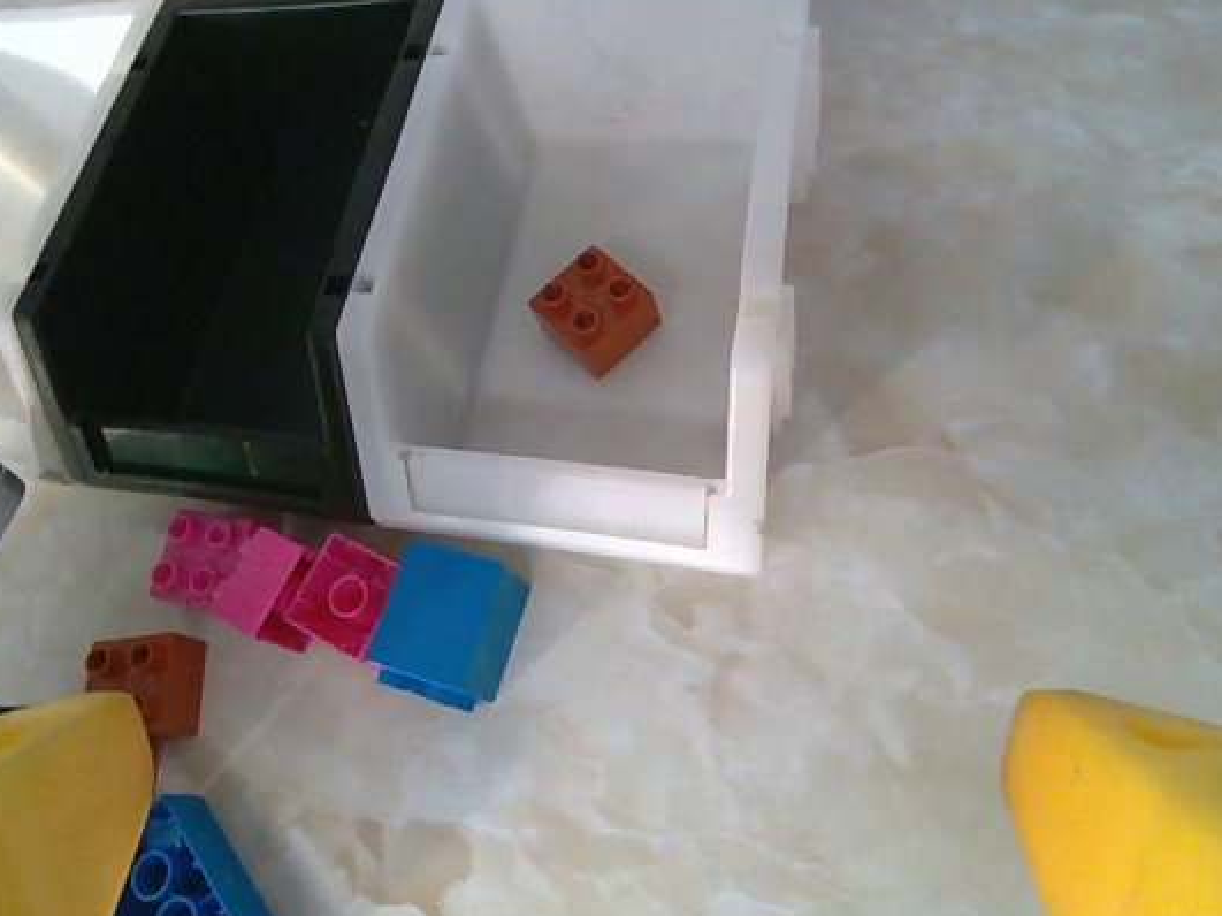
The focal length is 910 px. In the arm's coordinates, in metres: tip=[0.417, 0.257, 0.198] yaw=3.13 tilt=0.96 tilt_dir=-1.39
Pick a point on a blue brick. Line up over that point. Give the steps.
Blue brick: at (452, 611)
Where the gripper would land: (746, 816)
Error right in the image: about -0.077 m
Error up in the image: about 0.055 m
Image right, in the arm's axes = (cos(yaw), sin(yaw)) = (cos(3.13), sin(3.13)) = (-1.000, 0.012)
Image up, in the arm's axes = (-sin(yaw), cos(yaw)) = (-0.012, -1.000)
Move = error right * image right + error up * image up = -0.077 * (-1.000, 0.012) + 0.055 * (-0.012, -1.000) = (0.076, -0.056) m
Target = tip + move = (0.417, 0.257) + (0.076, -0.056) = (0.493, 0.201) m
Length of the move = sqrt(0.076^2 + (-0.056)^2) = 0.094 m
Lined up before moving (within 0.02 m)? 0.094 >= 0.02, so no
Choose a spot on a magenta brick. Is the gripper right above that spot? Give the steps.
Magenta brick: at (334, 606)
Where the gripper would land: (746, 816)
Error right in the image: about -0.121 m
Error up in the image: about 0.062 m
Image right, in the arm's axes = (cos(yaw), sin(yaw)) = (cos(3.13), sin(3.13)) = (-1.000, 0.012)
Image up, in the arm's axes = (-sin(yaw), cos(yaw)) = (-0.012, -1.000)
Move = error right * image right + error up * image up = -0.121 * (-1.000, 0.012) + 0.062 * (-0.012, -1.000) = (0.120, -0.063) m
Target = tip + move = (0.417, 0.257) + (0.120, -0.063) = (0.537, 0.194) m
Length of the move = sqrt(0.120^2 + (-0.063)^2) = 0.136 m
Lined up (within 0.02 m)? 0.136 >= 0.02, so no
